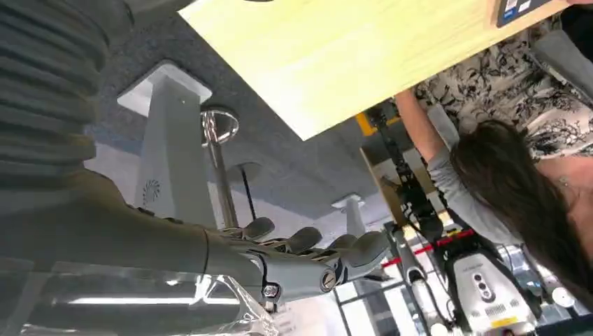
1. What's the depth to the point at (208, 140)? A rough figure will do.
~1.5 m
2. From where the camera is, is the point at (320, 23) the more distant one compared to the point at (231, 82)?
no
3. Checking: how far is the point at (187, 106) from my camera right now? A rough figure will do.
~1.3 m
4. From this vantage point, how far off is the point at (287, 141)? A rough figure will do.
~2.0 m
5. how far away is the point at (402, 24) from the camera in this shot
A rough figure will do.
~0.4 m
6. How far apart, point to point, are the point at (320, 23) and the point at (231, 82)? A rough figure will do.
~1.1 m
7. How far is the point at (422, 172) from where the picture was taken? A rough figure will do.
~2.0 m
